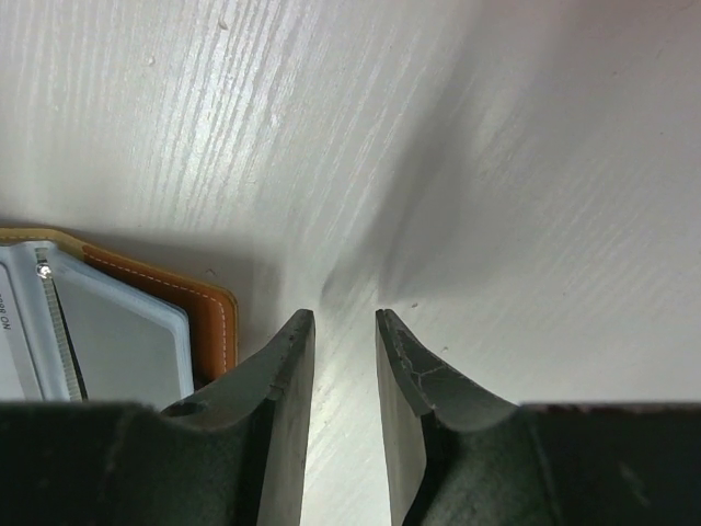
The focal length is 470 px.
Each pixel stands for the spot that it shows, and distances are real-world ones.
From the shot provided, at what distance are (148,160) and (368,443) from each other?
0.131 m

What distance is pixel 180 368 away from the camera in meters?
0.152

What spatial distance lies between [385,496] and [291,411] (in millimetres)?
131

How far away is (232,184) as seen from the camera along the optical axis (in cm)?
14.2

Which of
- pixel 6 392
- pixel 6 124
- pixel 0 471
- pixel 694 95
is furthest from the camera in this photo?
pixel 6 392

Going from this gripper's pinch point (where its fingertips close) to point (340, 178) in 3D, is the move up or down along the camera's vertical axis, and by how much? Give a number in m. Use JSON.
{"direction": "up", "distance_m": 0.042}

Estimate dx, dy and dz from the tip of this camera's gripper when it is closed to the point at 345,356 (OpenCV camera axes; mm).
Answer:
(1, 16, 18)

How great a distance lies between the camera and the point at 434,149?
131 millimetres

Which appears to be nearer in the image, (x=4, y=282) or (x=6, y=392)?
(x=4, y=282)

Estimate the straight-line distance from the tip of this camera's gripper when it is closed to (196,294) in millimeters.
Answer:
47

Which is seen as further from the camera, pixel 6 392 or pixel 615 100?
pixel 6 392

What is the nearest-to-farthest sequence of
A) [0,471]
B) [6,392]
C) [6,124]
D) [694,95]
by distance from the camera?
1. [0,471]
2. [694,95]
3. [6,124]
4. [6,392]

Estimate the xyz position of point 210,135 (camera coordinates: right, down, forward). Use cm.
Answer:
(-4.0, -3.7, 13.6)

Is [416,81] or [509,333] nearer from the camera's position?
[416,81]

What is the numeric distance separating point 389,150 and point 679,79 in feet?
0.242

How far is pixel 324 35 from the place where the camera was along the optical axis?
0.395 feet

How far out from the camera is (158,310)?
14.3cm

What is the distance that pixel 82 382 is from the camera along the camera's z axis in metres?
0.173

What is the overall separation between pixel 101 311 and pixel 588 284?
154 millimetres

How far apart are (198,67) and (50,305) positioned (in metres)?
0.095

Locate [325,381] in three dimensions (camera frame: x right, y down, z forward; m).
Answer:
(-0.009, 0.044, 0.174)

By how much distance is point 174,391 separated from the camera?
0.517ft

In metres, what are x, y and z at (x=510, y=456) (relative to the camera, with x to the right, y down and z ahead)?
(0.013, 0.015, 0.038)

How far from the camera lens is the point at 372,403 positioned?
177 mm

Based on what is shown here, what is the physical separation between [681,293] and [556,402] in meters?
0.055

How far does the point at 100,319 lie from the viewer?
154mm

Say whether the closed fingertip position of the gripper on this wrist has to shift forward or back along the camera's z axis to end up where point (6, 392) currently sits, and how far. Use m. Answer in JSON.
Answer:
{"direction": "forward", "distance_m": 0.028}
